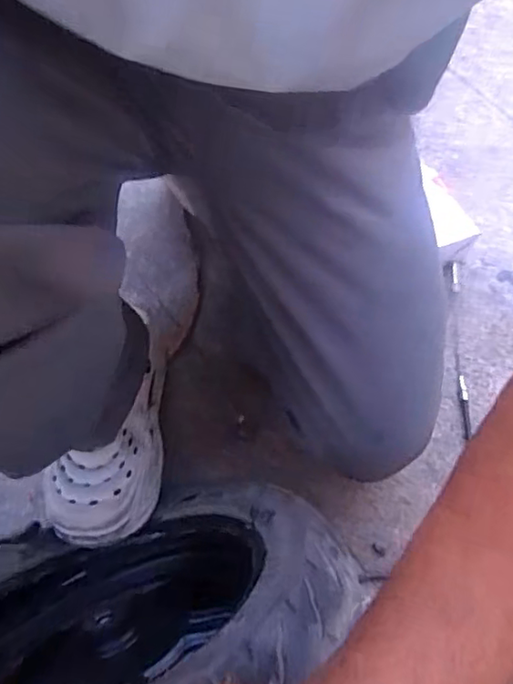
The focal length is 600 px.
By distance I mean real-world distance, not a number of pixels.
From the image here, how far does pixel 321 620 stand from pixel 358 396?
237 millimetres

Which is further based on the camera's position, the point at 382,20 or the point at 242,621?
the point at 242,621

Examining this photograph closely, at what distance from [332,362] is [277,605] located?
23.3cm

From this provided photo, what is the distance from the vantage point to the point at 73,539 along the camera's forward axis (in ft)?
1.778

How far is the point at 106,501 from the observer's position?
1.794ft

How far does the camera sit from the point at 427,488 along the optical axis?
0.675 meters

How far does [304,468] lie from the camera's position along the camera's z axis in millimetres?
677

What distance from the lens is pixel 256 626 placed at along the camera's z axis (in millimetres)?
336

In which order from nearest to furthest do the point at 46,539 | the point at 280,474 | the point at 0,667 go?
the point at 0,667
the point at 46,539
the point at 280,474

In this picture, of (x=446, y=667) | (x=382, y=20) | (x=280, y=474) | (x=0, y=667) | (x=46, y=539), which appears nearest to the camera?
(x=446, y=667)

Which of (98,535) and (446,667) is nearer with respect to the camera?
(446,667)

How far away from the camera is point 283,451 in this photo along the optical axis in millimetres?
676

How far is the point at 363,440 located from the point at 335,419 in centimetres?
3.6

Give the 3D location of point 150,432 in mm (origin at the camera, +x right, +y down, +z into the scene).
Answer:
(-112, 95, 620)

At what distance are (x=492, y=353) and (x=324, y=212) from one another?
36.7 cm

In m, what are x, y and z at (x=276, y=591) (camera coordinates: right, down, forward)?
(0.010, 0.148, 0.361)

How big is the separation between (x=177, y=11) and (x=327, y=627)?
0.331 metres

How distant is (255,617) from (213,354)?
0.418 metres

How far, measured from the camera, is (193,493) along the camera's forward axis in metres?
0.569

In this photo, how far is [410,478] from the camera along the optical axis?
0.680 m

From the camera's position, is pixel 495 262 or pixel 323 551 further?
pixel 495 262

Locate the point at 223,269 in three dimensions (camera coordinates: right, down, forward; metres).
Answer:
(-0.044, -0.092, 0.764)

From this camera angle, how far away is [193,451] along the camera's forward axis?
67.8 cm
